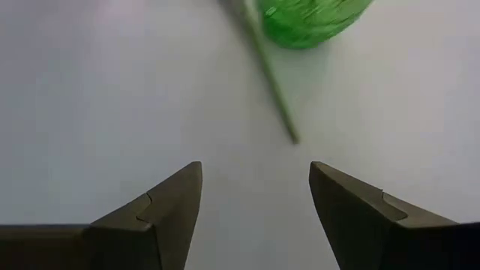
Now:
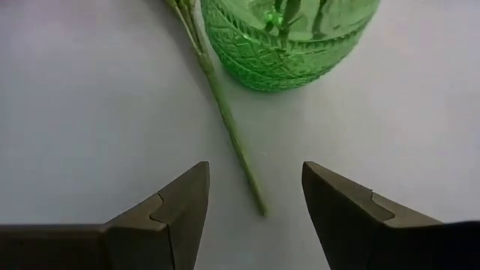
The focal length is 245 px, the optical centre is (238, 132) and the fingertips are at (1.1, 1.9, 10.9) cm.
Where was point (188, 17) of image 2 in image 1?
out of view
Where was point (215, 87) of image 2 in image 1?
[258, 44]
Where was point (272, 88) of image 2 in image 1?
[304, 40]
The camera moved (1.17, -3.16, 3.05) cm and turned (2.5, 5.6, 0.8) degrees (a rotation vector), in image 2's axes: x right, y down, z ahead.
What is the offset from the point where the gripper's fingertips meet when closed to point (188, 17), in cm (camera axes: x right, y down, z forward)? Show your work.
Match in image 1: out of view, so can't triangulate
Depth by eye ≈ 14.8 cm
Right of the camera = (x - centre x) × depth / focal length = (188 - 238) × 14.8 / 245 = -3.0 cm
Down from the camera = (y - centre y) × depth / focal length = (17 - 132) × 14.8 / 245 = -6.9 cm
From the fingertips = (right, down, depth) - fingertips = (-3.0, -6.9, 14.8) - (1.1, 1.9, 10.9) = (-4.1, -8.8, 3.9) cm
Would the fingertips close on that exact spot? no
